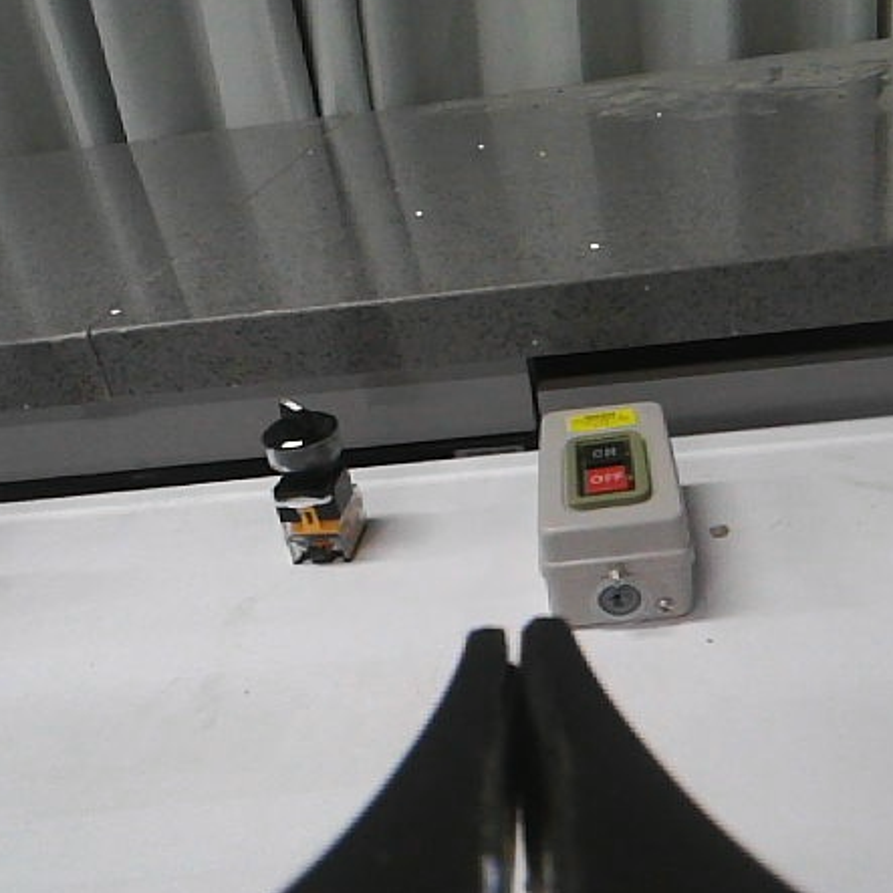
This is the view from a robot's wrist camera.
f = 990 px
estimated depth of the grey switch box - 37.5 cm
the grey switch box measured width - 5.6 cm
